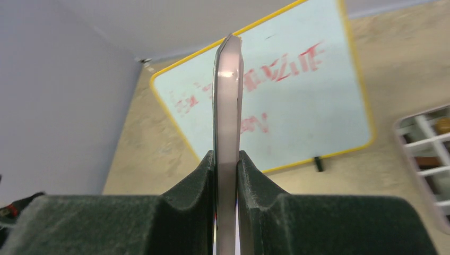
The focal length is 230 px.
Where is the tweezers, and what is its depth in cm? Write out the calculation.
Pixel: (228, 63)
Opposite edges: (214, 144), (239, 145)
Size in the image = sqrt((239 - 214)**2 + (145 - 144)**2) = 25 px
True size ~ 1.2 cm
Distance = focal length * true size / size in the image = 230 * 1.2 / 25 = 11.0 cm
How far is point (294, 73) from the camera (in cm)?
38.0
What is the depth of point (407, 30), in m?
0.479
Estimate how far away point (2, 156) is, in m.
0.583
